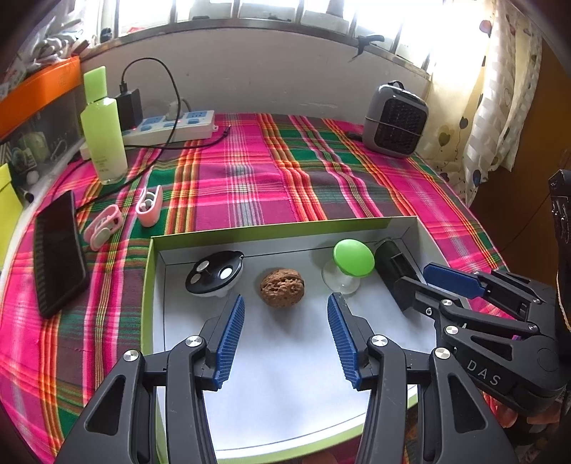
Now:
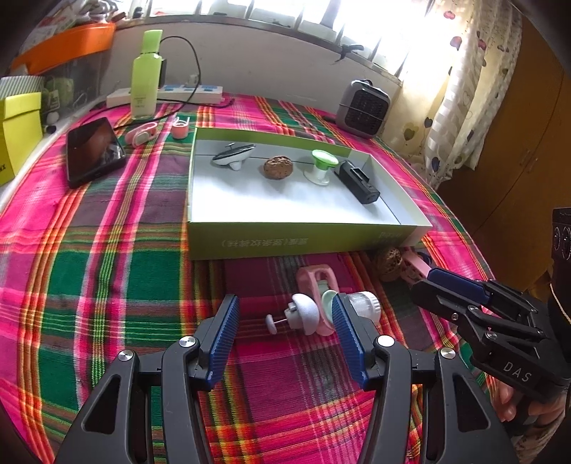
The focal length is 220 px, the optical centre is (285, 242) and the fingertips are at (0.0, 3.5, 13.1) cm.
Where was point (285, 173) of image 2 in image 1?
[292, 303]
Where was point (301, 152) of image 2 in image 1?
[317, 238]
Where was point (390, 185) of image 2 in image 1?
[437, 257]
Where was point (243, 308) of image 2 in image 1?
out of view
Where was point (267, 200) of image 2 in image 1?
[267, 355]
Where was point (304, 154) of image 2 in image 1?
[323, 239]
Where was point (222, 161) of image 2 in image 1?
[199, 292]
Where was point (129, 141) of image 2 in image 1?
[89, 244]
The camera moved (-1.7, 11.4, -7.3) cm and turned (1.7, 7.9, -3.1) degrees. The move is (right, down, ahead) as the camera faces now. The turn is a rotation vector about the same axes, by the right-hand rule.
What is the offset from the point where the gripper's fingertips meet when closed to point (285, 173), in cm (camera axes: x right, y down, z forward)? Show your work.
In image 1: (292, 303)
Lens distortion: small
Corrected for the turn = (292, 303) rotated by (-1.7, -7.9, 3.1) degrees = (258, 310)
Shift in y = 310 - 173 = 137 px
Pixels from centre = 310 - 242 = 68 px
Depth = (focal length * move down - pixels from centre * move ahead) / shift = (220 * 11.4 - 68 * (-7.3)) / 137 = (2508 - (-496.4)) / 137 = 3004.4 / 137 = 21.9 cm
Right of the camera: about 0.0 cm
Down from the camera: about -7.1 cm
From the fingertips = (right, down, depth) - fingertips = (0.0, -7.1, 21.9) - (0.0, 3.5, 13.1) = (0.0, -10.6, 8.8) cm
Between the fingers? no
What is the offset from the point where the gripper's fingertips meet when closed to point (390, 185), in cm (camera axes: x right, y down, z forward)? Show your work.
In image 1: (437, 257)
Lens distortion: too large to triangulate
Depth by eye: about 25.7 cm
Right of the camera: about 13.7 cm
Down from the camera: about -7.5 cm
From the fingertips = (right, down, depth) - fingertips = (13.7, -7.5, 25.7) - (0.0, 3.5, 13.1) = (13.7, -11.0, 12.6) cm
Between the fingers? no
